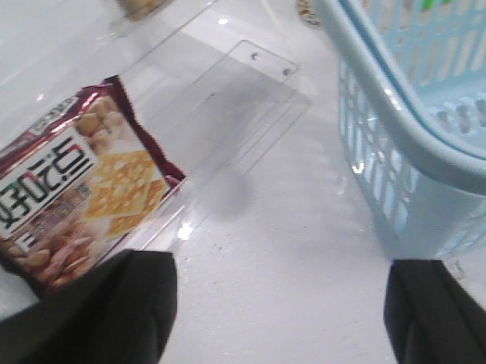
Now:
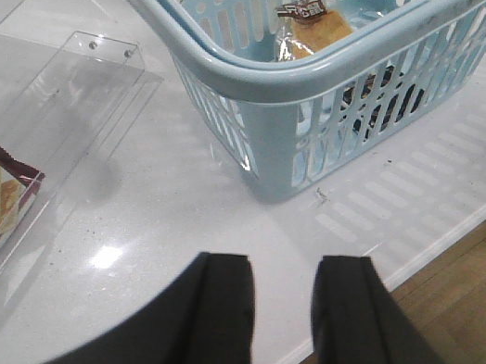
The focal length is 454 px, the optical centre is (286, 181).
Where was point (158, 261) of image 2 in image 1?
[277, 295]
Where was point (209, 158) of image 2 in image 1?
[343, 199]
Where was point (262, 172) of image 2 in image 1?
[408, 236]
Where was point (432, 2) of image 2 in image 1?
out of view
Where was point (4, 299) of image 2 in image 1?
hidden
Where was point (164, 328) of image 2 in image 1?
on the gripper
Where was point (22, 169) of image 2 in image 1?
[170, 169]
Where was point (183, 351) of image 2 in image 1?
on the gripper
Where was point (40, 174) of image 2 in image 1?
[185, 179]
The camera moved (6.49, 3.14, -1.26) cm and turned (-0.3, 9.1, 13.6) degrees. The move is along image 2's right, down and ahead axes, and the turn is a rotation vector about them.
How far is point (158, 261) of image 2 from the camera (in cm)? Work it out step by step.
In image 1: (277, 295)
Lens distortion: small
With the camera's turn undone = (277, 295) rotated by (0.3, -9.1, -13.6) degrees = (232, 301)
Parallax in x = 232 - 158 = 74 px
Pixels from centre = 232 - 286 = -54 px
Depth = (focal length * move right - pixels from centre * move ahead) / parallax = (454 * 6.49 - (-54) * (-1.26)) / 74 = (2946.46 - 68.04) / 74 = 2878.42 / 74 = 38.9 cm
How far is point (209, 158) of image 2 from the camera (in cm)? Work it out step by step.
In image 1: (343, 199)
Lens distortion: small
With the camera's turn undone = (343, 199) rotated by (0.3, -9.1, -13.6) degrees = (274, 191)
Parallax in x = 274 - 209 = 65 px
Pixels from centre = 274 - 286 = -12 px
Depth = (focal length * move right - pixels from centre * move ahead) / parallax = (454 * 6.49 - (-12) * (-1.26)) / 65 = (2946.46 - 15.12) / 65 = 2931.34 / 65 = 45.1 cm
